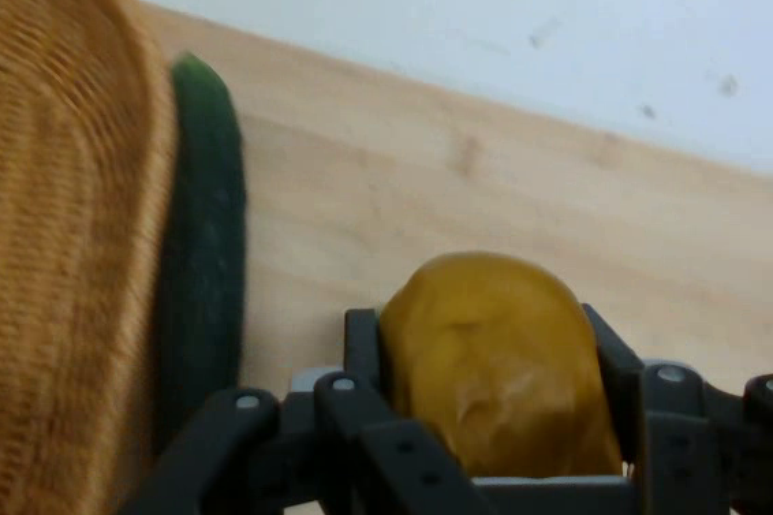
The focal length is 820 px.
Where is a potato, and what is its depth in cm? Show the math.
Pixel: (493, 362)
Endpoints: (389, 383), (597, 355)
Size in pixels = sqrt((597 - 389)^2 + (383 - 355)^2) = 210 px
Real size ≈ 4.1 cm
Depth = focal length * real size / size in pixels = 820 * 4.1 / 210 = 16.0 cm
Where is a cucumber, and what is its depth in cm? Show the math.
Pixel: (201, 286)
Endpoints: (160, 253), (244, 258)
Size in pixels = sqrt((244 - 160)^2 + (258 - 253)^2) = 84 px
Real size ≈ 3.5 cm
Depth = focal length * real size / size in pixels = 820 * 3.5 / 84 = 34.2 cm
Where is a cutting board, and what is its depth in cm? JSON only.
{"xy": [447, 189], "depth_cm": 38.5}
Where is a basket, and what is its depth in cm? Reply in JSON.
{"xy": [8, 260], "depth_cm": 36.2}
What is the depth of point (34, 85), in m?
0.386
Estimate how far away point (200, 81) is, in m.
0.363
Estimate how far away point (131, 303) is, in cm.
31.3
